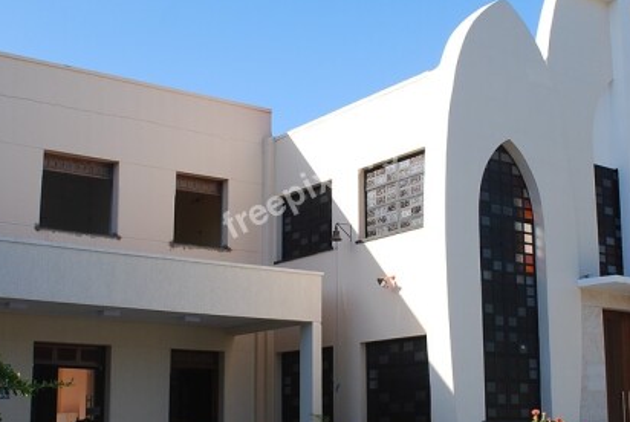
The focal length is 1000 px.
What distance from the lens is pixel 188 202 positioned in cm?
2064

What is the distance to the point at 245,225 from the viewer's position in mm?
20139

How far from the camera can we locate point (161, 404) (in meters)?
18.0

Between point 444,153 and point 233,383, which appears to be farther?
point 233,383

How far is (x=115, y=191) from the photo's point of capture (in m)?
18.6

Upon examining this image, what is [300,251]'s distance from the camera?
19392 mm

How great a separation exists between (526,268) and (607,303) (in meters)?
2.04

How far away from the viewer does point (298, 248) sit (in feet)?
63.9

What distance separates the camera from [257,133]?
20634 mm

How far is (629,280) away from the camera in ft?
55.5

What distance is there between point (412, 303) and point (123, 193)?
5.92 meters

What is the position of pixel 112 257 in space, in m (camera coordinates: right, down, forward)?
(-3.02, 0.70, 14.98)

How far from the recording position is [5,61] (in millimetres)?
17776

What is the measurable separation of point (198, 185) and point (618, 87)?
27.7ft

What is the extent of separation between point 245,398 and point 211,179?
4.36 meters

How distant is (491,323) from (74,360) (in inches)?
285

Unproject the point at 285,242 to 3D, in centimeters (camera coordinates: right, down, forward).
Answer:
(-59, 63, 2003)

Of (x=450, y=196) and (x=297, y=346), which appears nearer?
(x=450, y=196)

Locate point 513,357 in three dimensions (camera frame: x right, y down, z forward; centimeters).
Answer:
(328, 242, 1641)

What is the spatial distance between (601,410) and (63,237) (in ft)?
32.6
